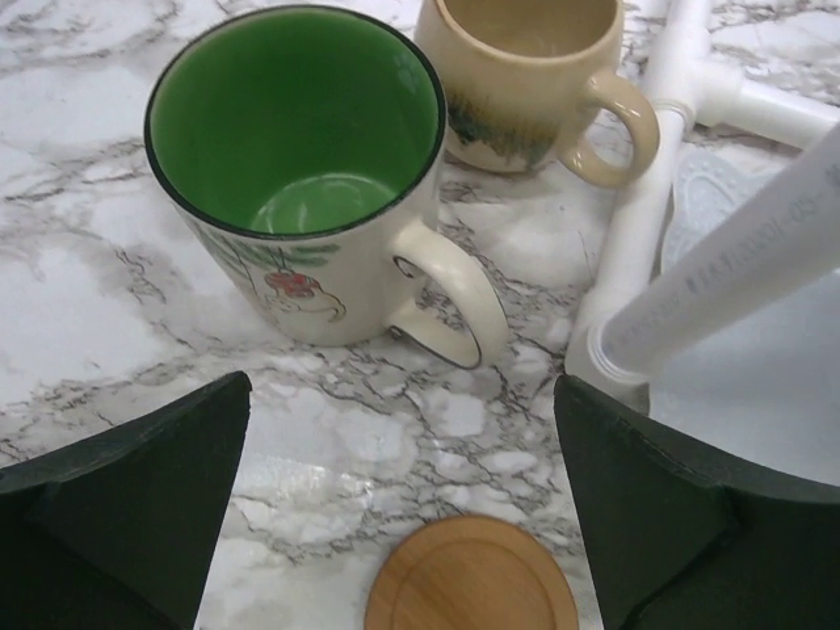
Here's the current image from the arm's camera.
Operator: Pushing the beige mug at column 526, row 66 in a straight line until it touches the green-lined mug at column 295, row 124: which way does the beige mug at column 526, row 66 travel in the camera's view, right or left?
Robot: left
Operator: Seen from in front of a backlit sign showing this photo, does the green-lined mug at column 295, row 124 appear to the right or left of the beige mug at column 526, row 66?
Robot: left
